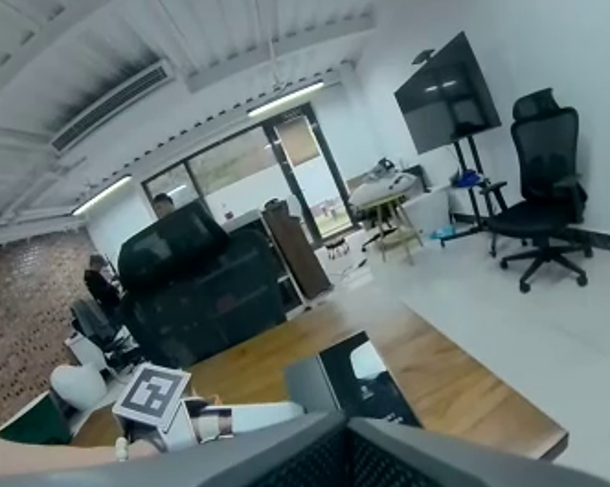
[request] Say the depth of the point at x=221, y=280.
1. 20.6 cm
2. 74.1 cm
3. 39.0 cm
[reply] 2.
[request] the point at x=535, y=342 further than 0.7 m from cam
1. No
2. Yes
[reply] 2.
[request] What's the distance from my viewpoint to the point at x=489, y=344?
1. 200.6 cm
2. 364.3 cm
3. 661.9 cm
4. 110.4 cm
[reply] 4.
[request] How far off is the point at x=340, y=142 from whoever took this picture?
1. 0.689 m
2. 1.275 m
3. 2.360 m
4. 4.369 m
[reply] 4.
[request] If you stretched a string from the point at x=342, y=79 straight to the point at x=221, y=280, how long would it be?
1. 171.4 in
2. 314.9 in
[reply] 1.
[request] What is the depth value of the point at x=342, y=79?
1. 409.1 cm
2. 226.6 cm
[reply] 1.
